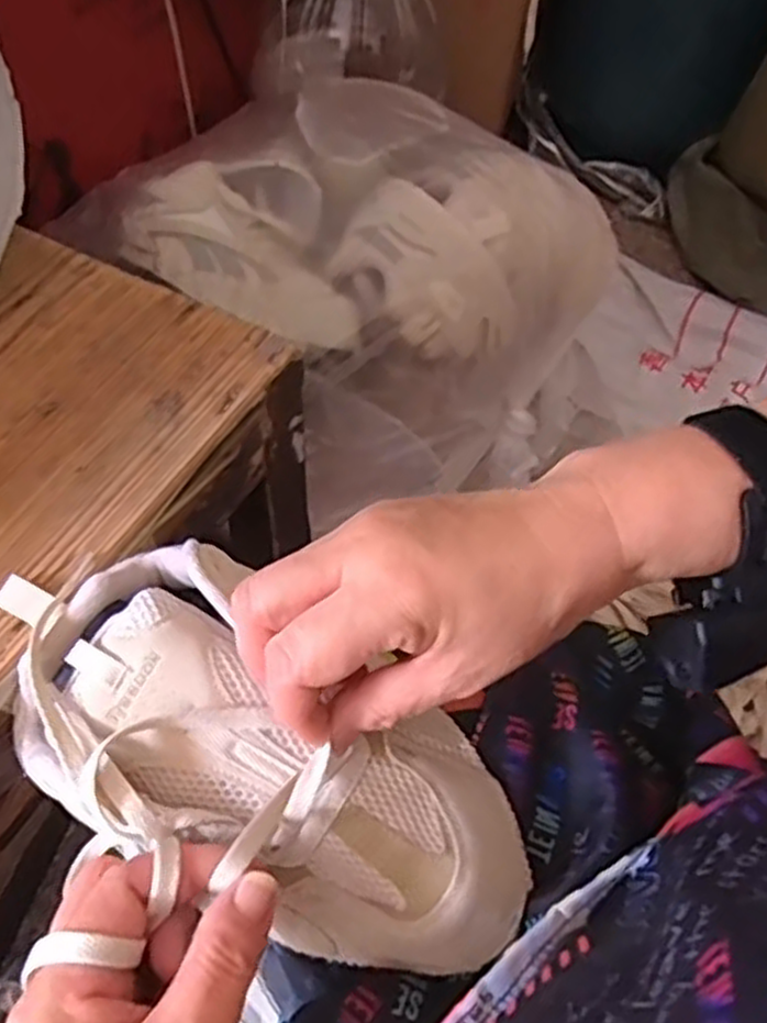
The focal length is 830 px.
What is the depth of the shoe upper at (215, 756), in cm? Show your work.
Edge pixels: (1, 586), (498, 956)
True size: about 25.3 cm
Size in the image = sqrt((498 - 1)^2 + (956 - 586)^2) = 620 px
Distance from the camera = focal length * true size / size in the image = 830 * 25.3 / 620 = 33.9 cm
